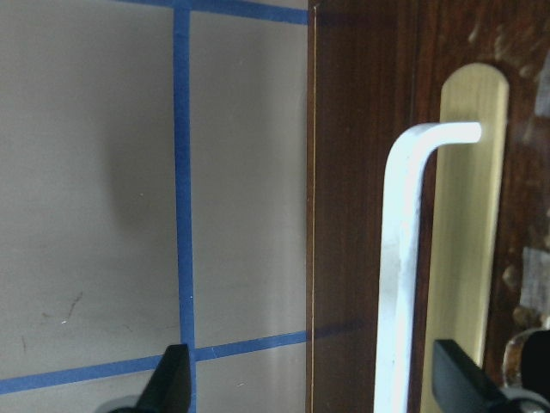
Estimate depth: the shut drawer near 520,146. Reply in plain English. -> The shut drawer near 520,146 lies at roughly 0.130 meters from the camera.
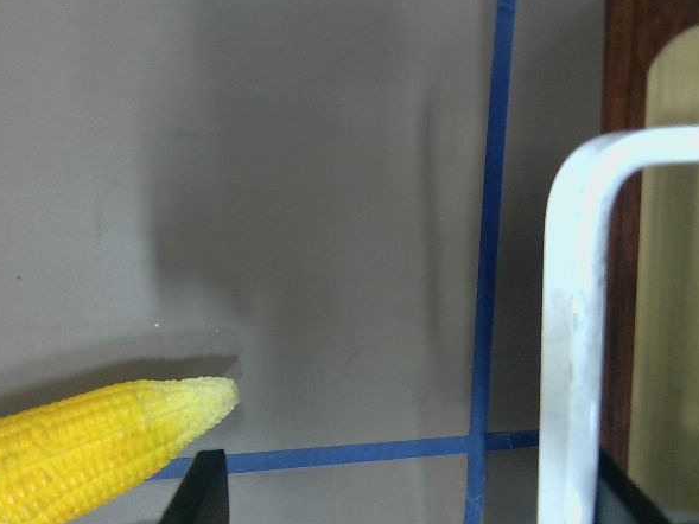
Estimate depth: the metal handle near 571,330. Reply in plain English. -> The metal handle near 571,330 lies at roughly 0.131 meters from the camera.
